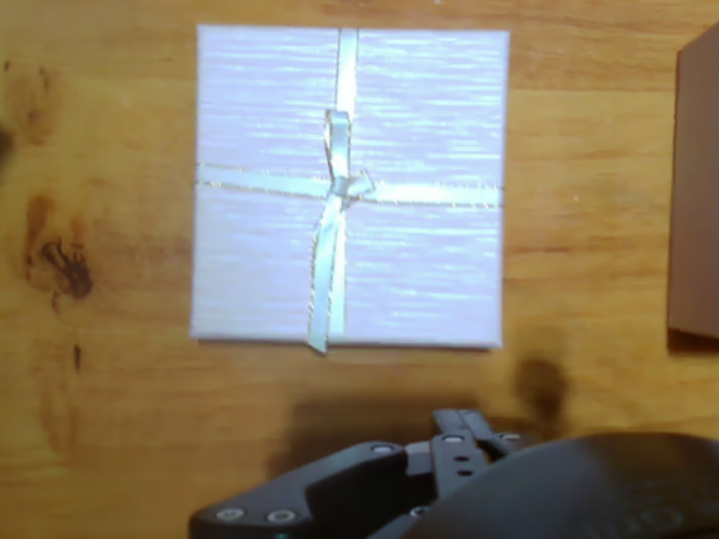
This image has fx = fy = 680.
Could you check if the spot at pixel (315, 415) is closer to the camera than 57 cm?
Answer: yes
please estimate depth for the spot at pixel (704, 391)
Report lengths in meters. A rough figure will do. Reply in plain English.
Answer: The camera sees the spot at pixel (704, 391) at a depth of 0.36 m.
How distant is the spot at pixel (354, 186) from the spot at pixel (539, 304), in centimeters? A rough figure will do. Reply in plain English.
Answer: The segment joining the spot at pixel (539, 304) and the spot at pixel (354, 186) has a length of 12 cm.
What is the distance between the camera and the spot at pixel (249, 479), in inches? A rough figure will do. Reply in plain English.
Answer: In this image, the depth of the spot at pixel (249, 479) is roughly 14 in.
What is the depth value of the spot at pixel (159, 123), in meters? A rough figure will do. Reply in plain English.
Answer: The estimated depth of the spot at pixel (159, 123) from the camera is 0.36 m.
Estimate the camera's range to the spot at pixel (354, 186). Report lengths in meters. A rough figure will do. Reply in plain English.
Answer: The estimated depth of the spot at pixel (354, 186) from the camera is 0.32 m.
